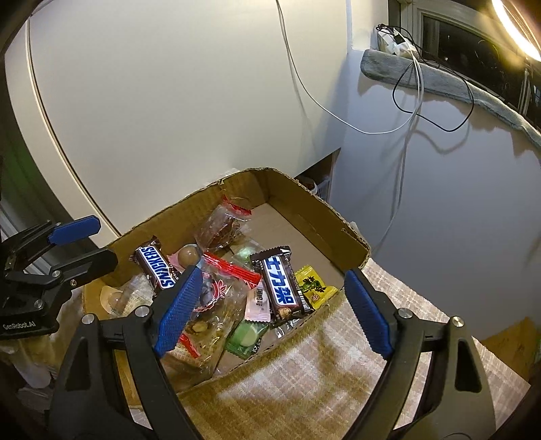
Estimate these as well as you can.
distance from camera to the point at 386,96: 40 centimeters.
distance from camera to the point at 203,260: 17 centimeters.
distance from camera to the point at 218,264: 17 centimeters.
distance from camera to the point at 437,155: 38 centimeters.
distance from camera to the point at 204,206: 23 centimeters.
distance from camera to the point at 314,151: 53 centimeters.
